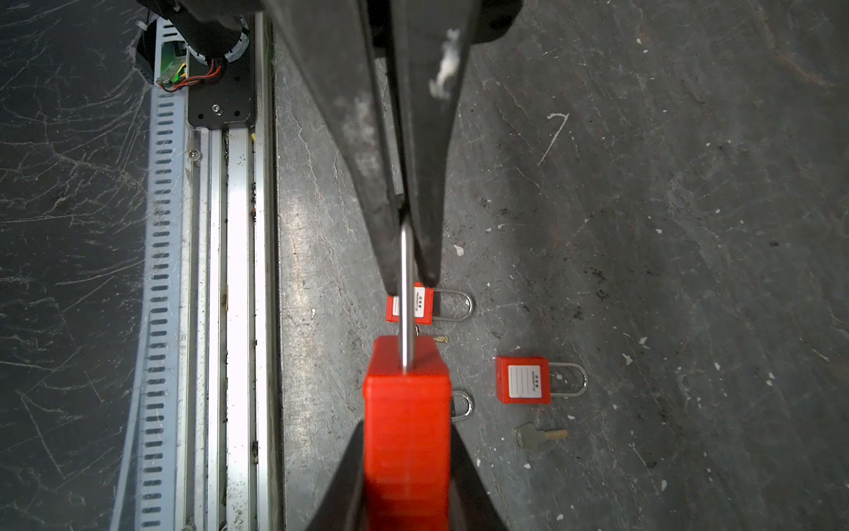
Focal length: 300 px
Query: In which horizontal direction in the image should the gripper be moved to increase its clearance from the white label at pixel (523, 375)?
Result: left
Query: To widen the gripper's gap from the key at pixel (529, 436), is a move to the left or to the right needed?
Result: left
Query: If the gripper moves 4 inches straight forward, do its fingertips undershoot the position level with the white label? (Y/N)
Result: Y
